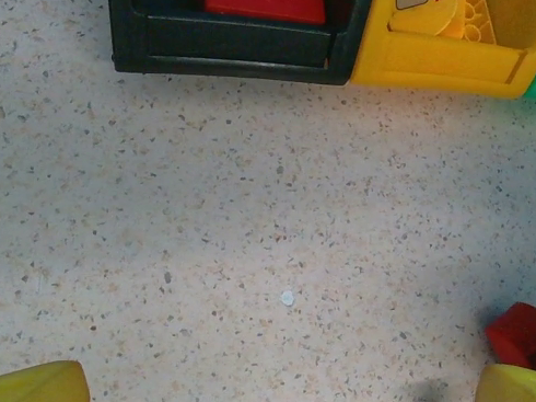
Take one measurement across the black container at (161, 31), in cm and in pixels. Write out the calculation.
Real size ≈ 11.9 cm
Opposite edges: (112, 26), (364, 26)
Size in the image = 364 − 112 = 252 px
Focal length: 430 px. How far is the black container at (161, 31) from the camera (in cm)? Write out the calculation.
Distance = focal length × real size / size in the image = 430 × 11.9 / 252 = 20.3 cm
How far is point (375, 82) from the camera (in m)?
0.234
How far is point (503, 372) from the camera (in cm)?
8.3
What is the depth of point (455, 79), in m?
0.246
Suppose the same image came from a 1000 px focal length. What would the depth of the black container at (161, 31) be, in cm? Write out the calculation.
Distance = focal length × real size / size in the image = 1000 × 11.9 / 252 = 47.2 cm
